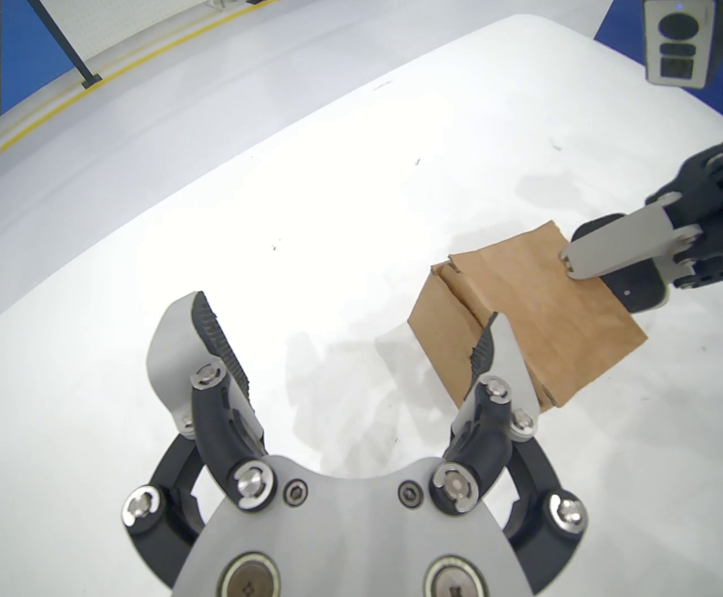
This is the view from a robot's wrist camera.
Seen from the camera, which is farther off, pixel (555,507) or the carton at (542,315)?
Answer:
carton at (542,315)
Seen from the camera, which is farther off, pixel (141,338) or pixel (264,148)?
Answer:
pixel (264,148)
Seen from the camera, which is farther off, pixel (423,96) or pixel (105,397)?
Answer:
pixel (423,96)
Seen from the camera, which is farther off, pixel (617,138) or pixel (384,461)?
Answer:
pixel (617,138)
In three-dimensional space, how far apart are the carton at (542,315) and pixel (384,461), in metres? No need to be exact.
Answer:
0.13
